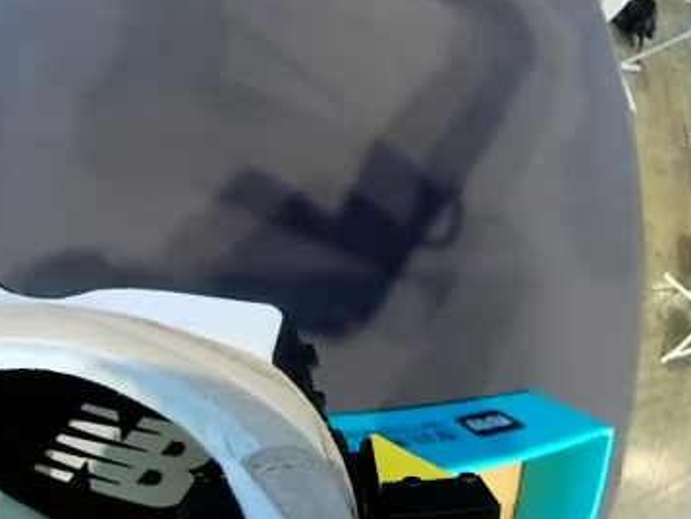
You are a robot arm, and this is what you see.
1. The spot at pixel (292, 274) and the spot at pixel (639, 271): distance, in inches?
19.8 in.
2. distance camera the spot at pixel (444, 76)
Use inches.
16.9 in.
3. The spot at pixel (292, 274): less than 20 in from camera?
Yes.
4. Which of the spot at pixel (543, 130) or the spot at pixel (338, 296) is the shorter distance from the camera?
The spot at pixel (338, 296).
